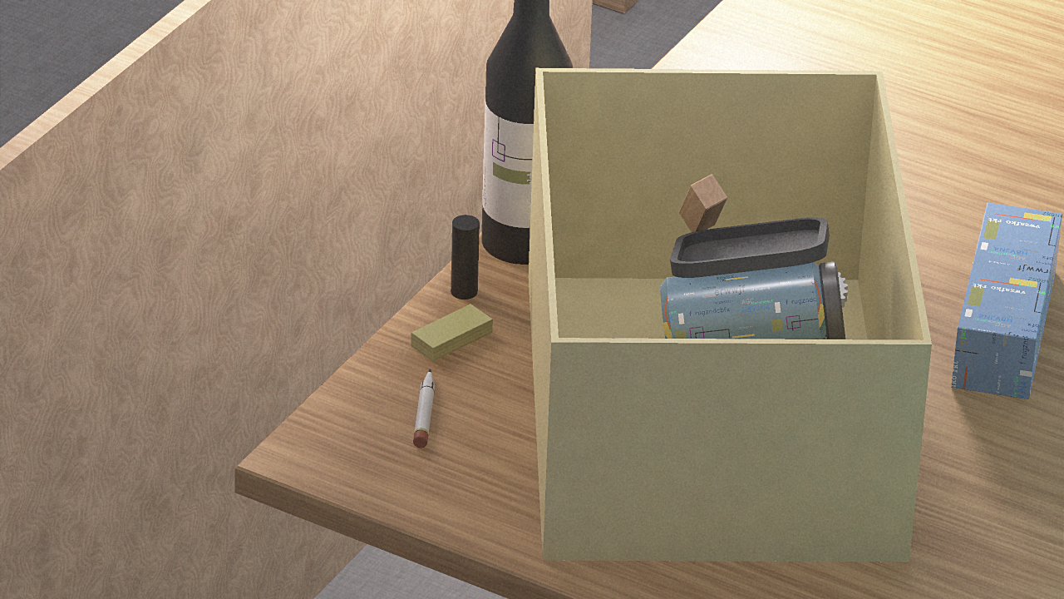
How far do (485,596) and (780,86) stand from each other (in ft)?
3.412

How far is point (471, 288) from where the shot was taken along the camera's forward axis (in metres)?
3.754

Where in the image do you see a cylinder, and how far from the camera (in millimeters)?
(465, 257), 3732 millimeters

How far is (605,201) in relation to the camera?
3738 mm

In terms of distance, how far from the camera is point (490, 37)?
14.707 ft

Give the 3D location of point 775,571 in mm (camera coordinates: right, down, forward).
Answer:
(199, 222, 3462)

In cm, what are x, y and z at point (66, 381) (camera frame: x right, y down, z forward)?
(-42.8, 7.5, 390.4)

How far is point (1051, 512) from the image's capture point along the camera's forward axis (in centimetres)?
353.6

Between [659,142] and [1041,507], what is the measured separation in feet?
1.538

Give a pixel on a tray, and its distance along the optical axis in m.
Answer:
(750, 247), 3.532 m

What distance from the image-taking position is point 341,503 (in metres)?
3.518

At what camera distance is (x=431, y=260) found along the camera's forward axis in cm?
453.0

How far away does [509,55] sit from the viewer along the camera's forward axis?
12.129ft

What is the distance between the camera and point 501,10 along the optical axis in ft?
14.723

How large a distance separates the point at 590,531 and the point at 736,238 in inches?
11.72

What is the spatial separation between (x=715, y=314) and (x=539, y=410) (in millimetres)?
187

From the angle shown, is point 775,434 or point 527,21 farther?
point 527,21

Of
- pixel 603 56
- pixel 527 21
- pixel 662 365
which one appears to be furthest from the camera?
pixel 603 56

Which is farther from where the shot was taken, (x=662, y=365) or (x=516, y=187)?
(x=516, y=187)
